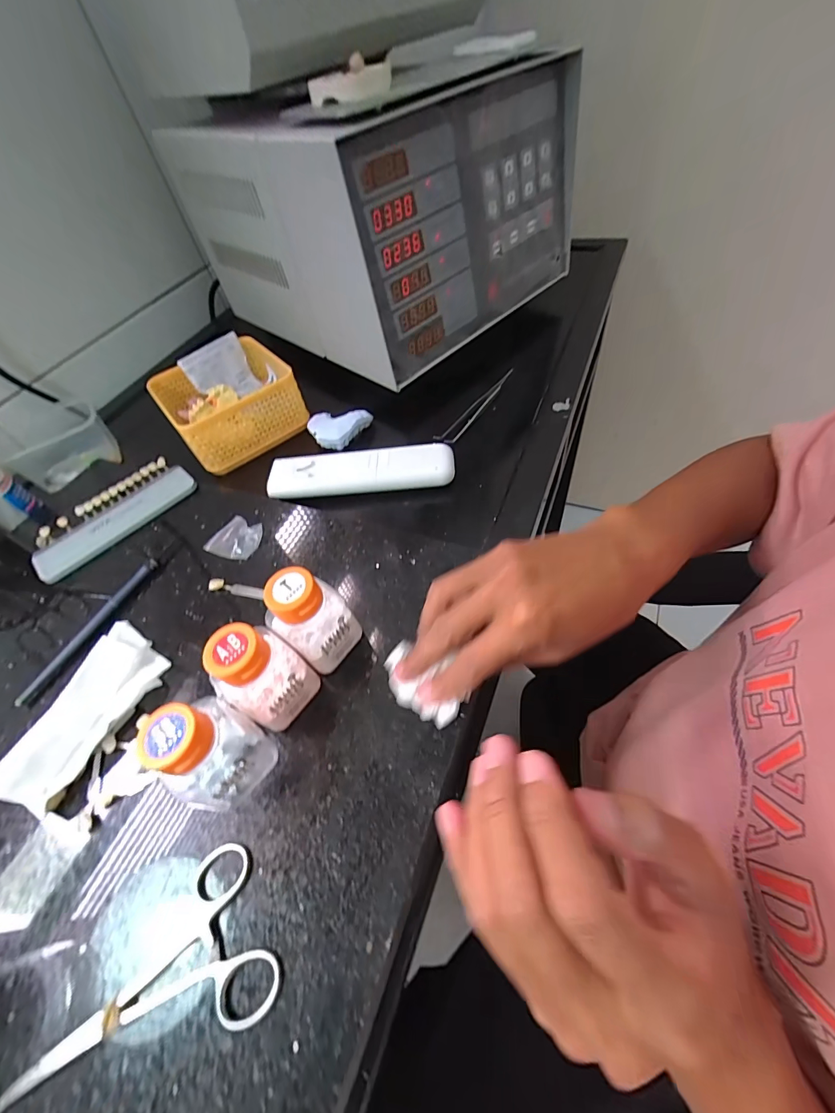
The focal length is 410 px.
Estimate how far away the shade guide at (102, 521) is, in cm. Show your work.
Opposite edges: (33, 568), (184, 470)
Real size ~ 17.2 cm
Size in pixels = sqrt((184 - 33)**2 + (568 - 470)**2) = 180 px
Depth = focal length * real size / size in pixels = 410 * 17.2 / 180 = 39.2 cm
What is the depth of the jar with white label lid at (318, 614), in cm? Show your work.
Opposite edges: (269, 578), (349, 653)
Real size ~ 6.9 cm
Size in pixels = sqrt((349 - 269)**2 + (653 - 578)**2) = 110 px
Depth = focal length * real size / size in pixels = 410 * 6.9 / 110 = 25.7 cm
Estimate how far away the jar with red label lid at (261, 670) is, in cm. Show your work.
Opposite edges: (208, 639), (305, 707)
Real size ~ 7.0 cm
Size in pixels = sqrt((305 - 208)**2 + (707 - 639)**2) = 118 px
Depth = focal length * real size / size in pixels = 410 * 7.0 / 118 = 24.3 cm
